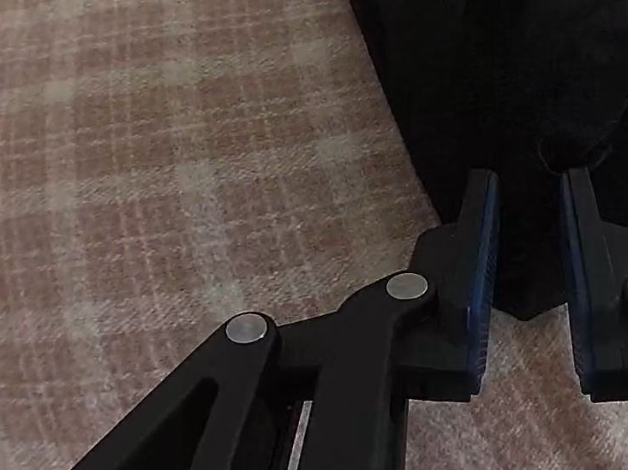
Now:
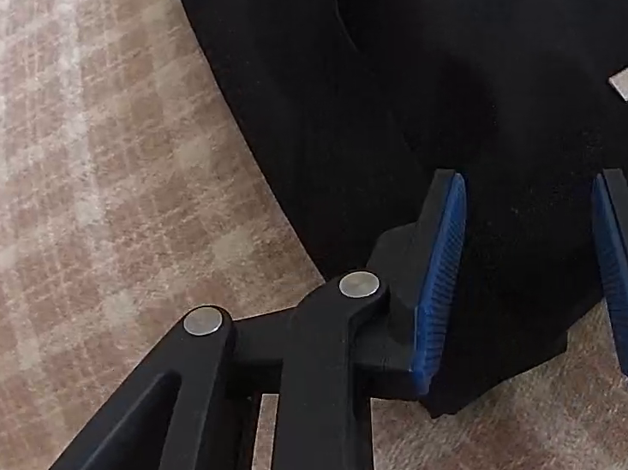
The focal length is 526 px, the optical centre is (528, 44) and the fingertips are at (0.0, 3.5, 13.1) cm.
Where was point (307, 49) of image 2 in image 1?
[454, 0]
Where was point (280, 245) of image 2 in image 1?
[388, 158]
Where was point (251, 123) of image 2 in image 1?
[379, 46]
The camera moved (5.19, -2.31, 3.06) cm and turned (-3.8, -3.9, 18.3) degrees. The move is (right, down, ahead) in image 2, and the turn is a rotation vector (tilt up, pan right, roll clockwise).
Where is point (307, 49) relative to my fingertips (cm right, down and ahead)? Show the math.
Match in image 1: (454, 0)
Lens distortion: too large to triangulate
Depth: about 16.0 cm
Right of the camera: about -7.2 cm
Down from the camera: about 0.1 cm
From the fingertips = (right, down, depth) - fingertips = (-7.2, 0.1, 16.0) - (0.0, 3.5, 13.1) = (-7.2, -3.4, 2.9) cm
Between the fingers? no
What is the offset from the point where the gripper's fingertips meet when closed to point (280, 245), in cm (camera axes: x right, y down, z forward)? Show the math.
Match in image 1: (388, 158)
Lens distortion: too large to triangulate
Depth: about 13.6 cm
Right of the camera: about -7.4 cm
Down from the camera: about 6.0 cm
From the fingertips = (right, down, depth) - fingertips = (-7.4, 6.0, 13.6) - (0.0, 3.5, 13.1) = (-7.4, 2.5, 0.5) cm
Between the fingers? no
